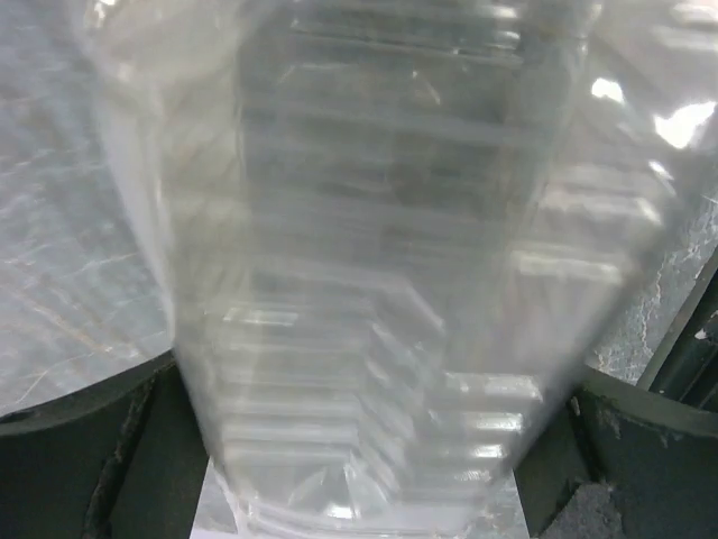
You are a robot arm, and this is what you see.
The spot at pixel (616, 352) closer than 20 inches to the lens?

yes

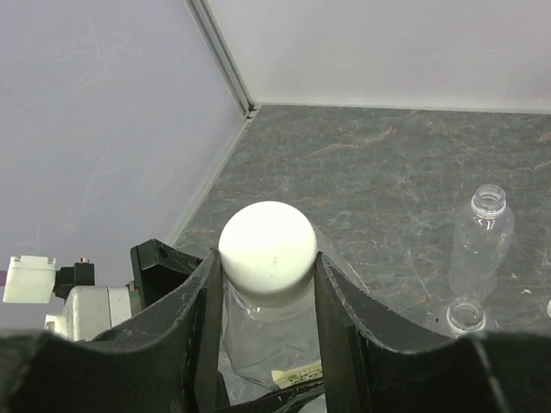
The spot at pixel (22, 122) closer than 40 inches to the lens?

yes

